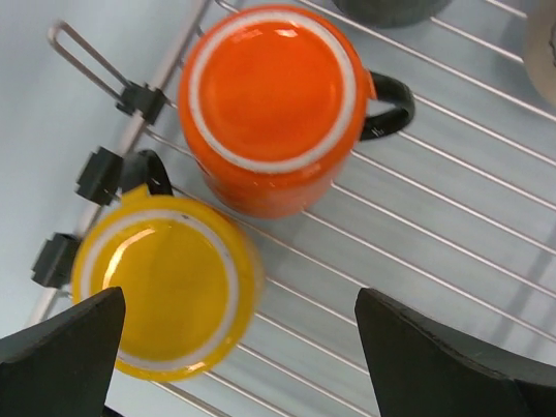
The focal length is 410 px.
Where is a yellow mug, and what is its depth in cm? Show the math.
Position in the image: (160, 285)
Endpoints: (97, 225), (233, 347)
Apparent span = √((233 - 97)² + (347 - 225)²) = 183 px
Physical span ≈ 7.9 cm
Depth = focal length × physical span / apparent span = 410 × 7.9 / 183 = 17.7 cm
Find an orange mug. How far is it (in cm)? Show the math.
Position in the image: (271, 103)
Endpoints: (188, 55), (346, 157)
Apparent span = √((346 - 188)² + (157 - 55)²) = 188 px
Physical span ≈ 8.1 cm
Depth = focal length × physical span / apparent span = 410 × 8.1 / 188 = 17.7 cm
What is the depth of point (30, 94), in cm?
31.0
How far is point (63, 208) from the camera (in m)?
0.309
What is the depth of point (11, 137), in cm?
31.2
